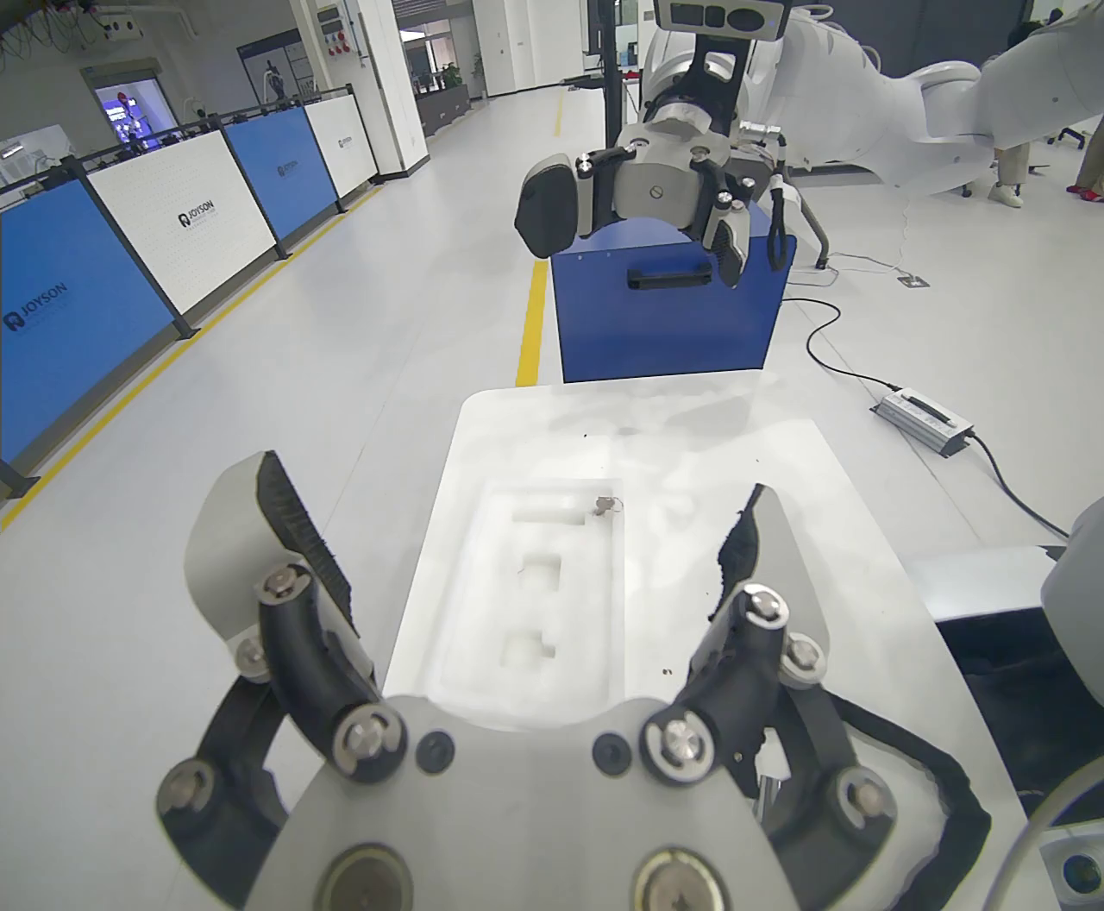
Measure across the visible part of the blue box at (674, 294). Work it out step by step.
Actual span ≈ 40.0 cm
Edge pixels: (556, 306), (785, 283)
Span in the image = √((785 − 556)² + (306 − 283)²) = 230 px
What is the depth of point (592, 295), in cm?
75.7
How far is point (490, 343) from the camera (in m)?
2.139
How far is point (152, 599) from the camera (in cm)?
129.3
